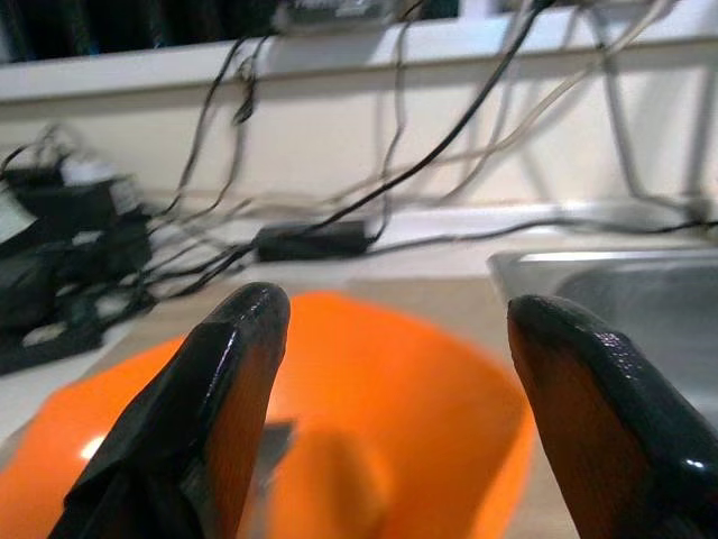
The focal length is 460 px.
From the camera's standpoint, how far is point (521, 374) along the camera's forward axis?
10.0cm

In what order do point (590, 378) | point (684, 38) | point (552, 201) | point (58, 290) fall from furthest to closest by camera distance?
point (552, 201), point (684, 38), point (58, 290), point (590, 378)

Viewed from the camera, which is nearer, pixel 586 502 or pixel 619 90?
pixel 586 502

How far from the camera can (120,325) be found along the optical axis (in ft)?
1.346

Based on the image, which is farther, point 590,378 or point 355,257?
point 355,257

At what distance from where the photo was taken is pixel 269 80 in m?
0.516

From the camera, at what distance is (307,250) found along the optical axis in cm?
51.9

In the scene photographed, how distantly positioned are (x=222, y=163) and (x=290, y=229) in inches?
4.81

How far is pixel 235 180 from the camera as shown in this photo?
56.5 cm

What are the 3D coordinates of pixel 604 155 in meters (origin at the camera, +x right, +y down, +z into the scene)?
(0.270, -0.128, 0.518)

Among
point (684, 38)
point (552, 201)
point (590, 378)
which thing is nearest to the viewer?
point (590, 378)

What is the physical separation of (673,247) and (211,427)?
542 millimetres

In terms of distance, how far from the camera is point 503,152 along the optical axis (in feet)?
1.729

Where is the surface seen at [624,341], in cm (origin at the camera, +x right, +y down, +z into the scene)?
(4.1, 1.2, 7.2)

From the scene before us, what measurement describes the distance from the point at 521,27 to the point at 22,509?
1.653ft

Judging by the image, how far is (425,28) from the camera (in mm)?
458

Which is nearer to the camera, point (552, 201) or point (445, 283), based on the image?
point (445, 283)

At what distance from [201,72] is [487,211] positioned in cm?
36.3

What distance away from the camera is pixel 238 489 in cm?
7.2

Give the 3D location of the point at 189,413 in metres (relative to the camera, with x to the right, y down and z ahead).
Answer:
(-0.024, 0.019, 0.060)

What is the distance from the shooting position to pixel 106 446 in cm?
6.1

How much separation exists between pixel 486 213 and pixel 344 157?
183 mm

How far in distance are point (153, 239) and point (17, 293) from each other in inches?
9.70
